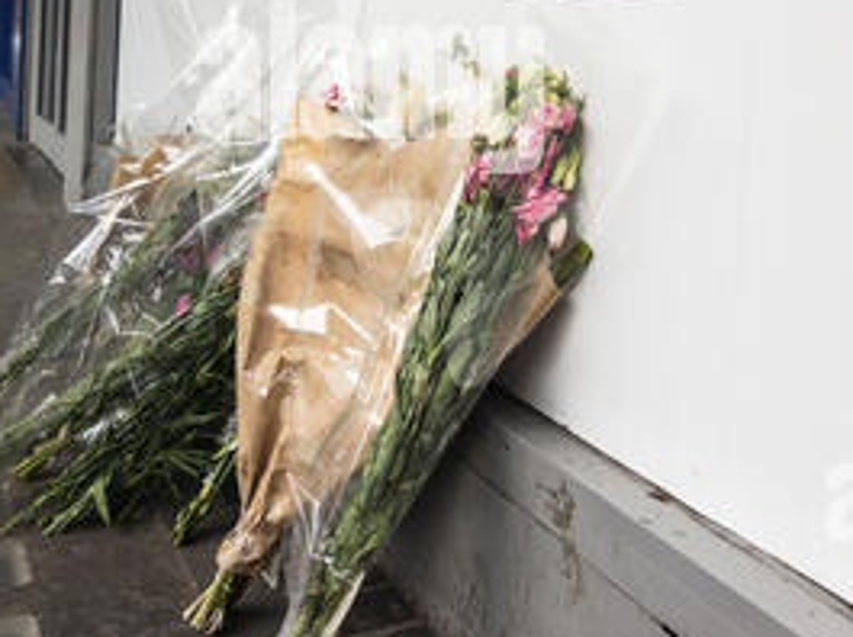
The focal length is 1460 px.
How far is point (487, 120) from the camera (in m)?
1.06
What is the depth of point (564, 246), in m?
1.04
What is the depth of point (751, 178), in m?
0.88
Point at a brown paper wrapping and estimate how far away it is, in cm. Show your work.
Location: (329, 310)
Opposite edges: (252, 571), (378, 143)
Size in the image = √((378 - 252)² + (571 - 143)²) = 446 px
Actual size ≈ 32.3 cm
Distance from the camera = focal length · actual size / size in the image = 1460 · 32.3 / 446 = 105.7 cm
